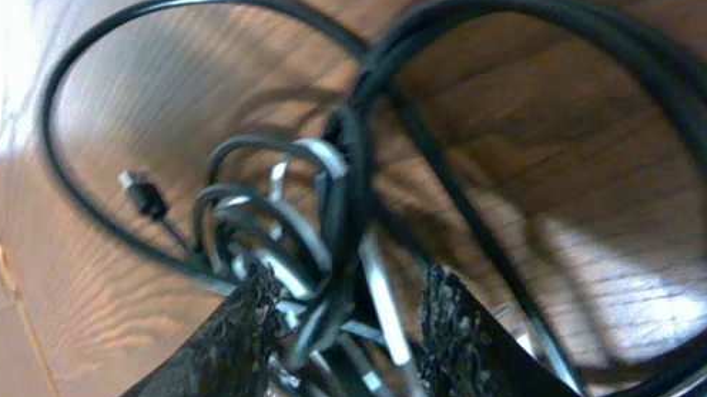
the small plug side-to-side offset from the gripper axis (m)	left 0.09
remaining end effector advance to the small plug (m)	0.11
